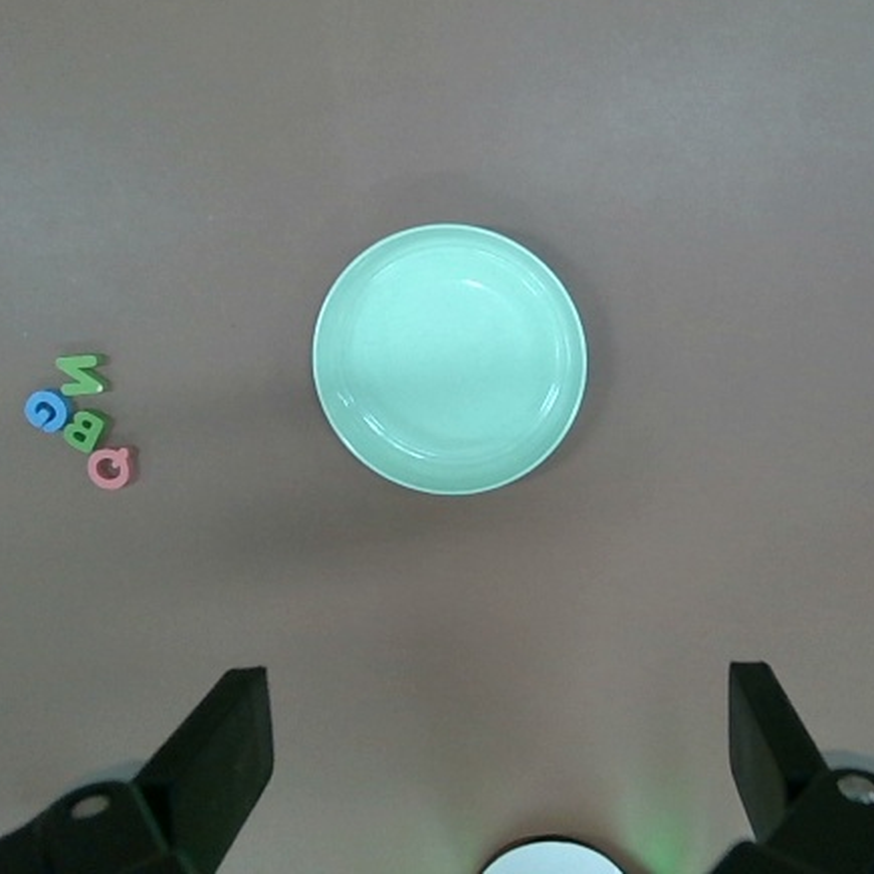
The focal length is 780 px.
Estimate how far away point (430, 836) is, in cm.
67.2
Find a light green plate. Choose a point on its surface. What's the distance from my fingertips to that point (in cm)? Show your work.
Where the fingertips would meet: pixel (499, 678), depth ≈ 16.4 cm
Light green plate: pixel (451, 346), depth ≈ 58.4 cm
Ahead = object depth - fingertip depth = 58.4 - 16.4 = 42.0 cm
Right of the fingertips ≈ -6.4 cm
Down from the fingertips ≈ -9.6 cm
Straight-line distance = sqrt(ahead^2 + right^2 + down^2) = sqrt(42.0^2 + (-6.4)^2 + (-9.6)^2) = 43.6 cm
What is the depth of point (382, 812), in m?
0.668
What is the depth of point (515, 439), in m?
0.593
